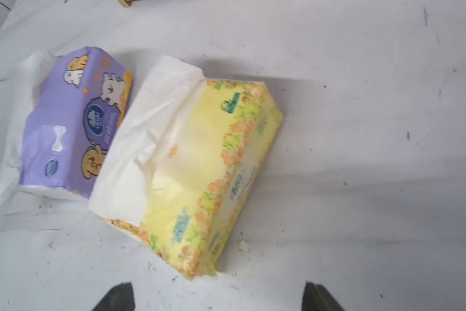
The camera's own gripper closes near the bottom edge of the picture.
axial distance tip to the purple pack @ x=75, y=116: 6.6 inches
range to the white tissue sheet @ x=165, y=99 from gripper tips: 5.5 inches
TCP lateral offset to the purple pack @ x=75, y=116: 5.1 inches left
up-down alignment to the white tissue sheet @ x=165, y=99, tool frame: 0.8 inches up
